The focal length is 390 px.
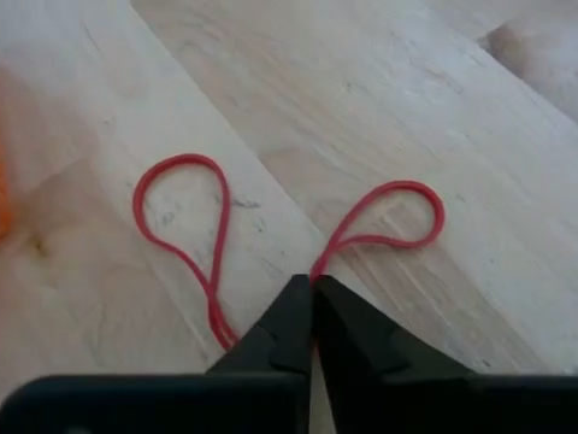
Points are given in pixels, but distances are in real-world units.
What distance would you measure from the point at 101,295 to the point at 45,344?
17 millimetres

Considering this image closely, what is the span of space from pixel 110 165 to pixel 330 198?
0.06 m

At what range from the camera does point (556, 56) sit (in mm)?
123

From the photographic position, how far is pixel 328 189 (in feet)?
0.35

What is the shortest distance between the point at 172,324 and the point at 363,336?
0.05m

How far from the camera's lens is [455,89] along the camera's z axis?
0.388ft

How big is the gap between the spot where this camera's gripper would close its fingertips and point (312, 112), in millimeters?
51

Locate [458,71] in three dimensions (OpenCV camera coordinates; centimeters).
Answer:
(5.1, -4.4, 12.0)

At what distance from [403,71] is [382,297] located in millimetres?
69

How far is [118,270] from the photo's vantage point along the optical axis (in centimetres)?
9.9

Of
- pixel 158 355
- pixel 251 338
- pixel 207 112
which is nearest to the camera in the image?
pixel 251 338

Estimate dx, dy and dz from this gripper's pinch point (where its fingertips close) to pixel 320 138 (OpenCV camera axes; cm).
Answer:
(0.3, -4.3, 0.3)

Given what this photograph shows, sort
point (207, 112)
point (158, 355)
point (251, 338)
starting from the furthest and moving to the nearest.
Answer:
point (207, 112), point (158, 355), point (251, 338)

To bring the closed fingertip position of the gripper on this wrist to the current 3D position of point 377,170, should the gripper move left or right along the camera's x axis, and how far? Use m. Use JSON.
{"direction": "right", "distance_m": 0.019}

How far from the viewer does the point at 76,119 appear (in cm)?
11.3

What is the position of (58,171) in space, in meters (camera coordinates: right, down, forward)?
(-0.065, -0.013, 0.108)

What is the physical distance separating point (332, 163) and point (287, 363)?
63 millimetres

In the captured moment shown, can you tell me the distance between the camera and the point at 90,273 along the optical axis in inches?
3.90

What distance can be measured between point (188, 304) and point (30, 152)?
0.214 feet

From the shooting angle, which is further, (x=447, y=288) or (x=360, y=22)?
(x=360, y=22)

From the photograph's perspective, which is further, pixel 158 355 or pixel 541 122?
pixel 541 122

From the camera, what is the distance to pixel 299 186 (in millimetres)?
108

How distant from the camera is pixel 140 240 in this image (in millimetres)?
102

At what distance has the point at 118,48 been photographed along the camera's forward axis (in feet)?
0.40

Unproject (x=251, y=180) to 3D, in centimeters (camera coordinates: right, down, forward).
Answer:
(-1.1, -1.0, 10.8)

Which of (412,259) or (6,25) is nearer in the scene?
(412,259)
